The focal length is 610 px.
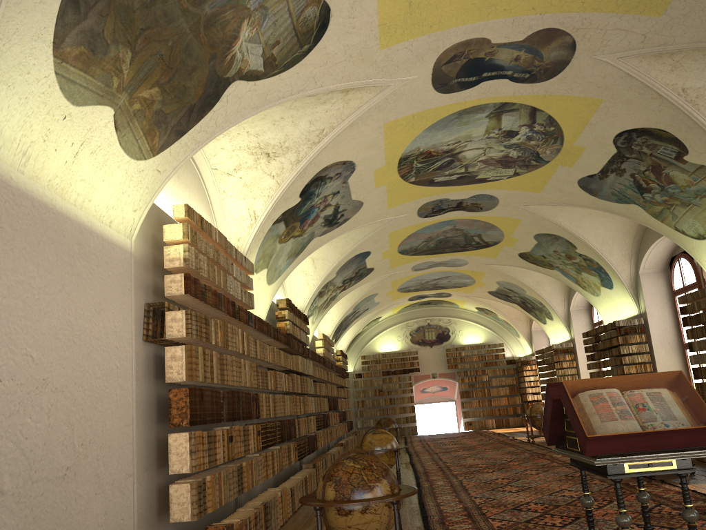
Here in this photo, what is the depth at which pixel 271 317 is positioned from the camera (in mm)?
16923

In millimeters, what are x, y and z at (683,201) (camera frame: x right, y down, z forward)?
(7526, -1715, 13917)

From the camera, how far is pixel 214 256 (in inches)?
368

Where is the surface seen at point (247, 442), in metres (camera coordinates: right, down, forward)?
(-1.77, 2.78, 10.30)

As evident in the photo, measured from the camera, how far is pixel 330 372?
24841 millimetres

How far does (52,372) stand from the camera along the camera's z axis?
5.65 metres

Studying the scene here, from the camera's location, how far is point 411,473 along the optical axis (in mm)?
16533

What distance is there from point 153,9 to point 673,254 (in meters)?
17.5

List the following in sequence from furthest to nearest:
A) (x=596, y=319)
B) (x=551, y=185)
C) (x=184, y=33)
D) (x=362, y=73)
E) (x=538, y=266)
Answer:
1. (x=596, y=319)
2. (x=538, y=266)
3. (x=551, y=185)
4. (x=362, y=73)
5. (x=184, y=33)

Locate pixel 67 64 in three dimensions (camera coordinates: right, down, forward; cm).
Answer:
(-261, -194, 558)

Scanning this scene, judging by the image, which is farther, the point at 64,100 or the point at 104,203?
the point at 104,203

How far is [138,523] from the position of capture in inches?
289

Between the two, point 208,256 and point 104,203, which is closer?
point 104,203

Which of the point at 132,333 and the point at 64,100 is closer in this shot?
the point at 64,100

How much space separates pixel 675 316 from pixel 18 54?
753 inches

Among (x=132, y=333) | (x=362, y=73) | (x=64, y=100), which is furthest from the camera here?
(x=362, y=73)

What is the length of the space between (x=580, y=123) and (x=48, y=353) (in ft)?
36.3

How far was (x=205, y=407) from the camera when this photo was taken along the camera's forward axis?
8187 mm

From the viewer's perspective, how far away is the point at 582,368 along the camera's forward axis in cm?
2646

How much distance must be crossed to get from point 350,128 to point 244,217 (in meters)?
2.74

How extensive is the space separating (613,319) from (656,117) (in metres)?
11.4

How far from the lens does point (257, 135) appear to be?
10918 millimetres

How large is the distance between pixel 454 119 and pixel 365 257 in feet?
29.6
